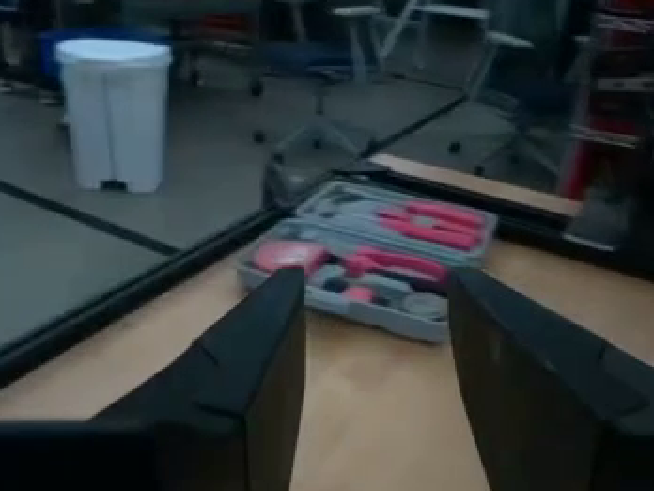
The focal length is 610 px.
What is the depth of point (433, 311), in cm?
50.6
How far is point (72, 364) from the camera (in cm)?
44.4
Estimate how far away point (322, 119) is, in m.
3.44
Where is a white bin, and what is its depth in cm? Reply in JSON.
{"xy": [113, 70], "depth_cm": 244.4}
